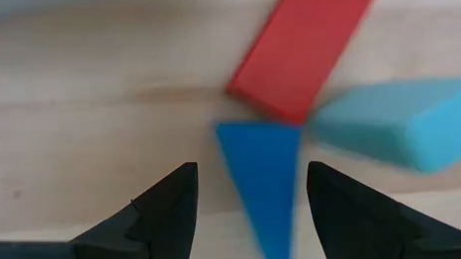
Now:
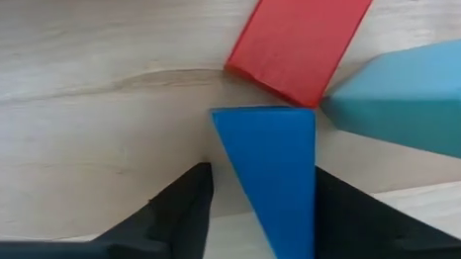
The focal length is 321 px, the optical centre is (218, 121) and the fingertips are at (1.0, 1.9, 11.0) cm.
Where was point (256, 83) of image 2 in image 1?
[254, 102]
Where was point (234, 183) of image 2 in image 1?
[228, 184]
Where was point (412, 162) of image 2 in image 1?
[378, 173]
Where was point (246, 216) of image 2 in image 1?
[237, 214]
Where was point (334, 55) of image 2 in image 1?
[318, 83]
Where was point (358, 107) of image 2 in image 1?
[334, 126]
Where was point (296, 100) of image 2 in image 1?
[285, 117]
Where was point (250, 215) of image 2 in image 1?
[241, 212]
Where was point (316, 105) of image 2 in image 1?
[301, 122]
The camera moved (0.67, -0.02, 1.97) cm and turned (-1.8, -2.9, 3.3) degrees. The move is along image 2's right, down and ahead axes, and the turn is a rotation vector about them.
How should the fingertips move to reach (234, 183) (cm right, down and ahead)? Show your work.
In image 1: (228, 184)
Lens distortion: small
With the camera's turn undone = (228, 184) rotated by (1.8, 2.9, -3.3) degrees = (248, 173)
Disparity in x = 248 - 234 = 14 px
Pixels from centre = 248 - 218 = 30 px
Depth = (focal length * move right - pixels from centre * move ahead) / disparity = (321 * 0.67 - 30 * 1.97) / 14 = (215.07 - 59.1) / 14 = 155.97 / 14 = 11.1 cm
Right of the camera = (x - centre x) * depth / focal length = (234 - 218) * 11.1 / 321 = 0.6 cm
Down from the camera = (y - centre y) * depth / focal length = (183 - 121) * 11.1 / 321 = 2.1 cm
From the fingertips = (right, down, depth) - fingertips = (0.6, 2.1, 11.1) - (1.0, 1.9, 11.0) = (-0.4, 0.2, 0.1) cm
Between the fingers? yes
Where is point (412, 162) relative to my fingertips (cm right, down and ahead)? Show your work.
In image 1: (378, 173)
Lens distortion: small
With the camera's turn undone = (378, 173) rotated by (1.8, 2.9, -3.3) degrees = (401, 154)
Disparity in x = 401 - 412 = -11 px
Pixels from centre = 401 - 218 = 183 px
Depth = (focal length * move right - pixels from centre * move ahead) / disparity = (321 * 0.67 - 183 * 1.97) / (-11) = (215.07 - 360.51) / (-11) = -145.44 / (-11) = 13.2 cm
Right of the camera = (x - centre x) * depth / focal length = (412 - 218) * 13.2 / 321 = 8.0 cm
Down from the camera = (y - centre y) * depth / focal length = (162 - 121) * 13.2 / 321 = 1.7 cm
From the fingertips = (right, down, depth) - fingertips = (8.0, 1.7, 13.2) - (1.0, 1.9, 11.0) = (7.0, -0.2, 2.2) cm
Between the fingers? no
